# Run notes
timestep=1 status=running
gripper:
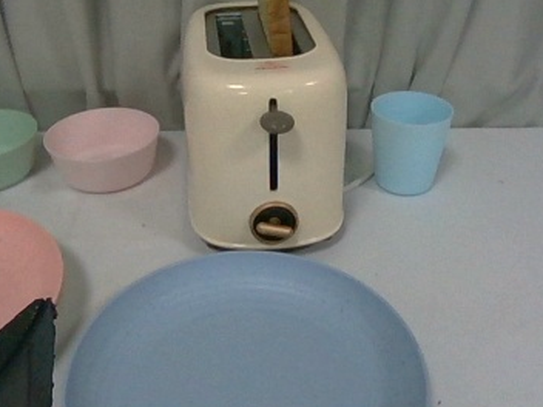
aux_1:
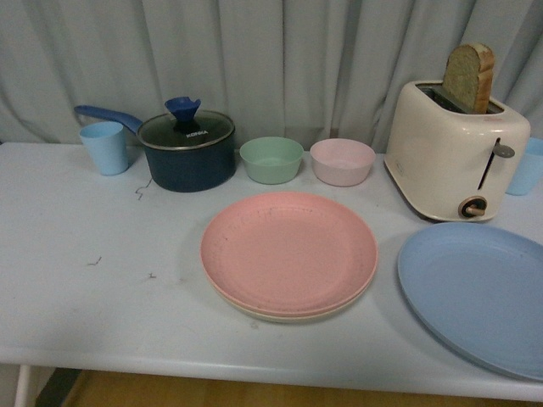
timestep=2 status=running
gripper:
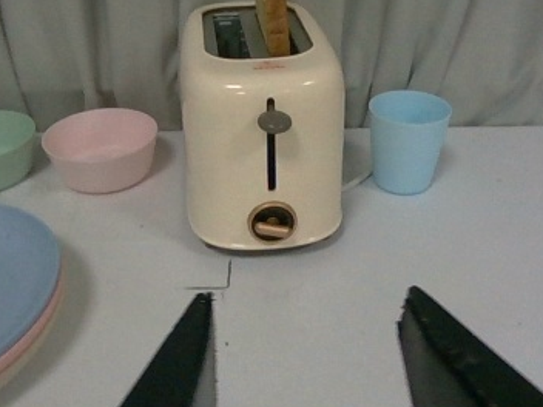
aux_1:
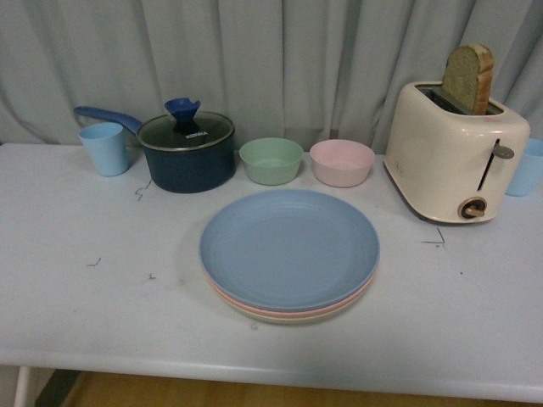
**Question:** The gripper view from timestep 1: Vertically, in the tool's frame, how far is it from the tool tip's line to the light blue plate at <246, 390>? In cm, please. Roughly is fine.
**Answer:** 26 centimeters down

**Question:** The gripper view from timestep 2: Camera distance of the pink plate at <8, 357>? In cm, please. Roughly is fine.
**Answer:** 38 centimeters

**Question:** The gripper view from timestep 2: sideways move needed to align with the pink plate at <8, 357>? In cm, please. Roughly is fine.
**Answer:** 15 centimeters to the left

